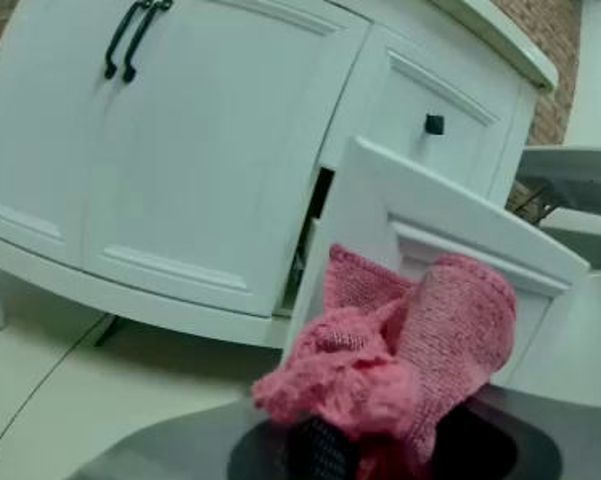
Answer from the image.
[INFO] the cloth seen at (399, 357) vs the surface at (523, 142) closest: The cloth seen at (399, 357)
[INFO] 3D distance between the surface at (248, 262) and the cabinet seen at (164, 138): 19.4 cm
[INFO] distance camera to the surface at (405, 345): 6.5 cm
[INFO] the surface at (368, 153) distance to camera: 11.1 cm
